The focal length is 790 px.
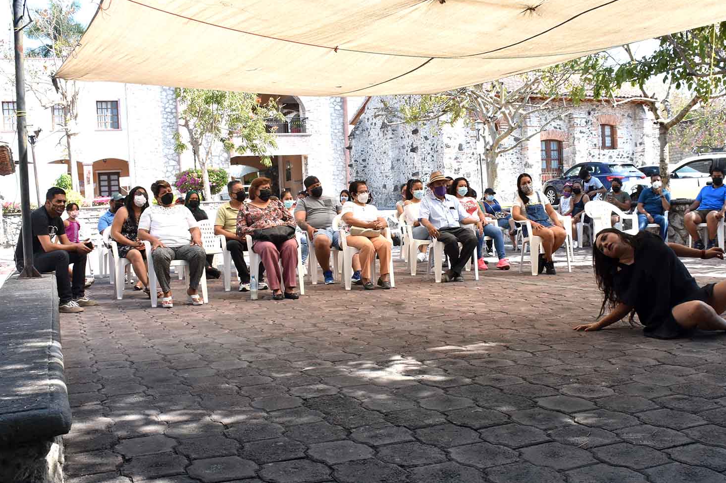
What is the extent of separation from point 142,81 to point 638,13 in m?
4.42

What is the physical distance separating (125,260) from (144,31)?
3911 millimetres

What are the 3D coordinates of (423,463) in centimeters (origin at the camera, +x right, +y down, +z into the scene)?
(23, 85, 297)

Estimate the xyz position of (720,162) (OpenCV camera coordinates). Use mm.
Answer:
(9852, -2185, 21549)

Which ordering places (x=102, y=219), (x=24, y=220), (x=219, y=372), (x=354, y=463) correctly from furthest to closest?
1. (x=102, y=219)
2. (x=24, y=220)
3. (x=219, y=372)
4. (x=354, y=463)

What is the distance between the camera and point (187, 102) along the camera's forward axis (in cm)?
3244

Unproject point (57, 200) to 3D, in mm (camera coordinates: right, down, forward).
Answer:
(-2836, -380, 7448)

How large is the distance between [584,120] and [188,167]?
17.1 m

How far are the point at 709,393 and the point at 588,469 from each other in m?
1.23

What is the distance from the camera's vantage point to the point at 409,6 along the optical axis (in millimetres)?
5580

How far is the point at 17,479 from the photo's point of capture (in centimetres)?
211

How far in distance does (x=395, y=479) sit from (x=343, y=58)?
5001mm

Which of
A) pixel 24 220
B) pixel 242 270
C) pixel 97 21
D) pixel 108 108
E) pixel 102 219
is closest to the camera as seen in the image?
pixel 97 21

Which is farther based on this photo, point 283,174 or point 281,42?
point 283,174

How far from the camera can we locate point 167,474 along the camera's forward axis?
9.78 ft

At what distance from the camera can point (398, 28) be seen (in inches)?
242

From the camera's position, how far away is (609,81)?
42.9 ft

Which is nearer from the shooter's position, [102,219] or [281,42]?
[281,42]

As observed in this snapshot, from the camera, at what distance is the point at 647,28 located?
6.46 m

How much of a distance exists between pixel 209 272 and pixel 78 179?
2730cm

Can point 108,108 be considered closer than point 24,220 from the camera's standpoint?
No

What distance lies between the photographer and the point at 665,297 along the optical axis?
5014mm

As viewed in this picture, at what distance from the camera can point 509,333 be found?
5.63 m
